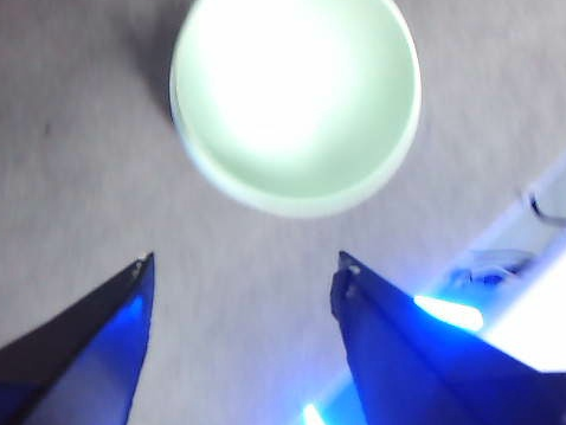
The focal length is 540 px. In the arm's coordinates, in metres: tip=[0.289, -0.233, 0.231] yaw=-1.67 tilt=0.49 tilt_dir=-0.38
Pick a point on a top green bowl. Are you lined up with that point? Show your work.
Top green bowl: pixel (296, 79)
Going straight down, the gripper lands at: (197, 240)
Offset right in the picture ≈ 0.068 m
Offset up in the picture ≈ 0.109 m
Picture right, in the arm's axes = (cos(yaw), sin(yaw)) = (cos(-1.67), sin(-1.67)) = (-0.099, -0.995)
Picture up, in the arm's axes = (-sin(yaw), cos(yaw)) = (0.995, -0.099)
Move = offset right × picture right + offset up × picture up = 0.068 × (-0.099, -0.995) + 0.109 × (0.995, -0.099) = (0.102, -0.078) m
New position = tip + move = (0.289, -0.233) + (0.102, -0.078) = (0.391, -0.311) m
Length of the move = √(0.102² + (-0.078)²) = 0.128 m
Lined up (within 0.02 m)? 0.128 ≥ 0.02, so no
